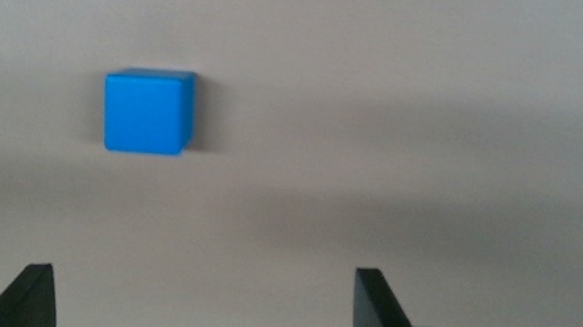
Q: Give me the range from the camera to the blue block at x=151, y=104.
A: 0.323 meters
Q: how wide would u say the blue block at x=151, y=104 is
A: 0.058 meters
